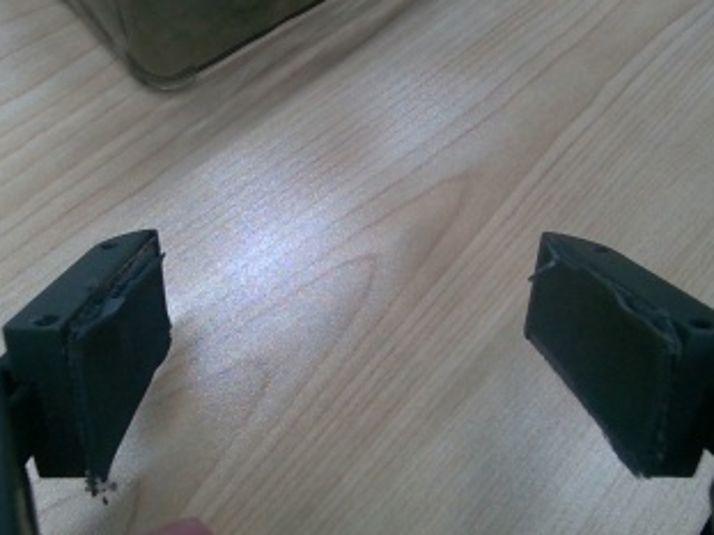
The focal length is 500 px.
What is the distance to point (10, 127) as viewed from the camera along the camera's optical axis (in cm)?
12.5

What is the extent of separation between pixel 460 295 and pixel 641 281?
0.182ft

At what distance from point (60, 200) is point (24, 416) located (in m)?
0.075

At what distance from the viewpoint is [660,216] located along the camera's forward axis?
0.158m

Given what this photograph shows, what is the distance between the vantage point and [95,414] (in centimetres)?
7.0

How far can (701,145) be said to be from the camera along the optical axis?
172 mm

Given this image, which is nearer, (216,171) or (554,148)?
(216,171)

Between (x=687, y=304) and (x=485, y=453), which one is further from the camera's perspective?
(x=485, y=453)

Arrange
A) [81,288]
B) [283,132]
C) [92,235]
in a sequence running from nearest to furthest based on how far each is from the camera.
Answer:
[81,288] → [92,235] → [283,132]

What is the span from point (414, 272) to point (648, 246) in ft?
0.239

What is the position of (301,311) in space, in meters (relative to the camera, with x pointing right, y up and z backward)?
(-0.014, -0.011, -0.124)

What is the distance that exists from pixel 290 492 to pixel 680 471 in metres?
0.072

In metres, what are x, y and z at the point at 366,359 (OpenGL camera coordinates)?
(0.002, -0.023, -0.123)

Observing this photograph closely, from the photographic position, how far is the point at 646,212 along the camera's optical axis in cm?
15.7

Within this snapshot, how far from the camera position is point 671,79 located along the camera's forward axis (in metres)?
0.182

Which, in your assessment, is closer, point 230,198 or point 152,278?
point 152,278

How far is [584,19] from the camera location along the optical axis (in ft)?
0.607

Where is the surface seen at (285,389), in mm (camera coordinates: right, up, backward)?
(-17, -29, -116)

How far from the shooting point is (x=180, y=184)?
12.9cm

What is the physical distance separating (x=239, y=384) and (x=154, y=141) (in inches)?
2.77

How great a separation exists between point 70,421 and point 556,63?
0.177 m

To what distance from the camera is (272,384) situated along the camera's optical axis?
0.116 m

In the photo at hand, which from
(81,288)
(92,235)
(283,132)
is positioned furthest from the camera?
(283,132)
